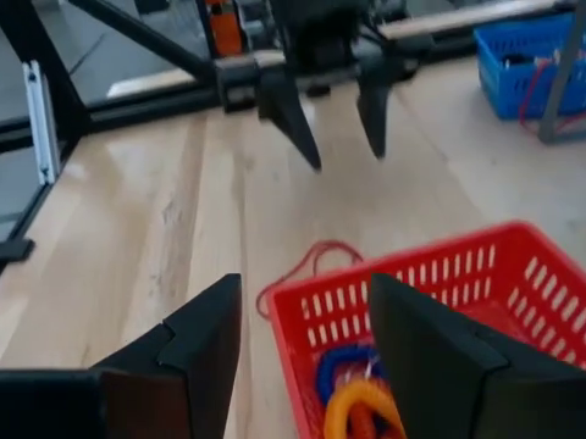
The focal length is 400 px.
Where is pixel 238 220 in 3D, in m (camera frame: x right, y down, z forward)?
(-0.049, 0.001, 0.354)

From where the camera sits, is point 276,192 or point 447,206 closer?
point 447,206

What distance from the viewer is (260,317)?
0.27 metres

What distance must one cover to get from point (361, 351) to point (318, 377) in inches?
1.18

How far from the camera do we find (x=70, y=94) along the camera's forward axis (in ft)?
1.64

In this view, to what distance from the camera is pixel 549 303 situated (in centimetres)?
21.6

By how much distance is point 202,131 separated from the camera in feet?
1.62

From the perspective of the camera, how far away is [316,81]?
0.34m

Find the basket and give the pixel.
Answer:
(424, 283)

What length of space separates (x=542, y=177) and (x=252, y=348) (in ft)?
0.90

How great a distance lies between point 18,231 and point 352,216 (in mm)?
338

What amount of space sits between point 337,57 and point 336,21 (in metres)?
0.03

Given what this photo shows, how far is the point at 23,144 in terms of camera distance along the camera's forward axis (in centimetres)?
53.2

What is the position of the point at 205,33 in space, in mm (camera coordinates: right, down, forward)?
(-524, -1113, 2328)

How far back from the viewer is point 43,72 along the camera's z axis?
0.47 meters

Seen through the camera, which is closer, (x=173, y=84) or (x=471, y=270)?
(x=471, y=270)

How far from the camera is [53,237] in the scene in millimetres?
374

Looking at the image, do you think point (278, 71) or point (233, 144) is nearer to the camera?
point (278, 71)
